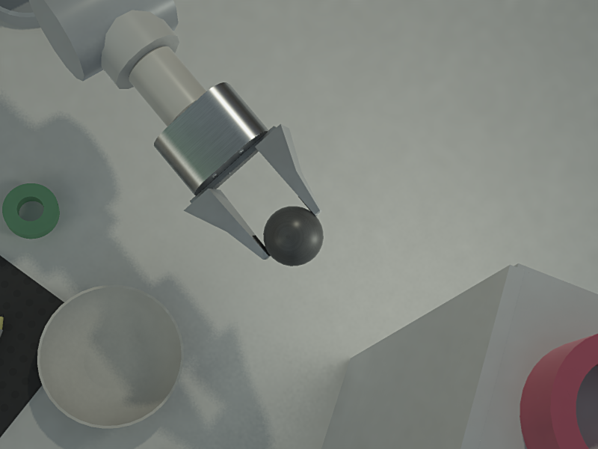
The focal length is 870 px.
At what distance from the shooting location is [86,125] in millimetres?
1138

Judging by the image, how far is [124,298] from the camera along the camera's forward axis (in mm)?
1050

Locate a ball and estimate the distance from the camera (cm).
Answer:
(293,236), 79.2 cm

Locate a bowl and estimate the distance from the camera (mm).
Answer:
(110, 356), 1055 mm

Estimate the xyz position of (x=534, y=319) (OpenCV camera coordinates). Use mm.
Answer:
(169, 68, 624)

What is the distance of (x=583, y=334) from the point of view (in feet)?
2.058

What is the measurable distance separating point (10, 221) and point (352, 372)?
0.457 m

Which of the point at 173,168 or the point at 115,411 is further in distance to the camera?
the point at 115,411

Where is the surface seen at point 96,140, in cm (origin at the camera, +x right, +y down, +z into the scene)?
(-26.3, -10.9, 113.5)

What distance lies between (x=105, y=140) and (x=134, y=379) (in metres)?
0.312

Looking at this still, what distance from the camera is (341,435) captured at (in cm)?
98.3

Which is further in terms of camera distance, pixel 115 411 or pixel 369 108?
pixel 369 108

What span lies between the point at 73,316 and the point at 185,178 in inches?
12.43

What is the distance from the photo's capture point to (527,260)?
1193mm

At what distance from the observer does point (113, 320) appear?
41.90 inches

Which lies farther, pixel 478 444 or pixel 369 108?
pixel 369 108

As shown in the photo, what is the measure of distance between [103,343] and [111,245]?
12.5 cm

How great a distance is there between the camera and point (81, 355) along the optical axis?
1.049 m

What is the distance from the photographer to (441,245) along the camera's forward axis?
1.177 meters
